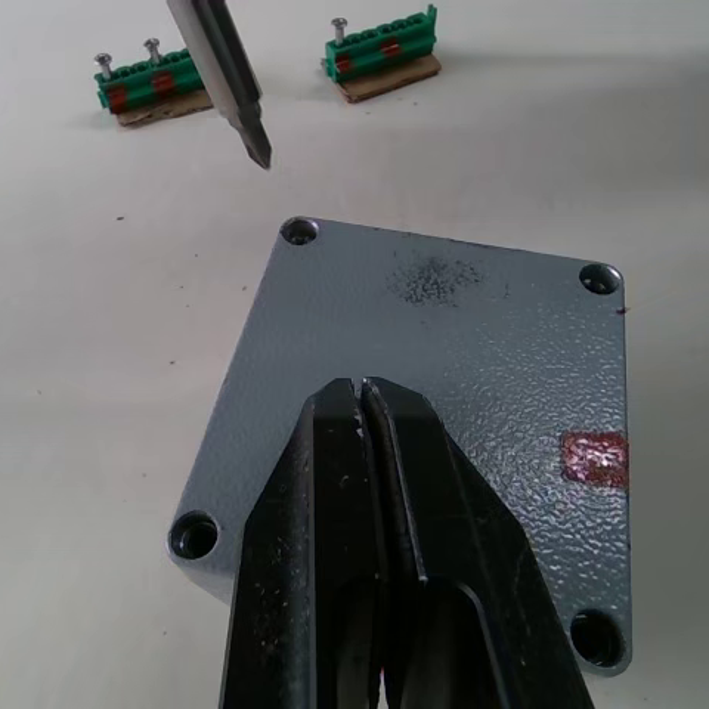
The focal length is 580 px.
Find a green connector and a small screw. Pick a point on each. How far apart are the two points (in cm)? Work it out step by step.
Green connector: pixel (405, 40), depth ≈ 23.0 cm
Small screw: pixel (102, 59), depth ≈ 21.9 cm
Difference across the image ≈ 11.8 cm
Depth difference = 23.0 - 21.9 = 1.1 cm
Straight-line distance = sqrt(difference across the image^2 + depth difference^2) = sqrt(11.8^2 + 1.1^2) = 11.9 cm
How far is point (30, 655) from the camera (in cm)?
13.7
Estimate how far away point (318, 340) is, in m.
0.11
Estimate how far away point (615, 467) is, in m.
0.10
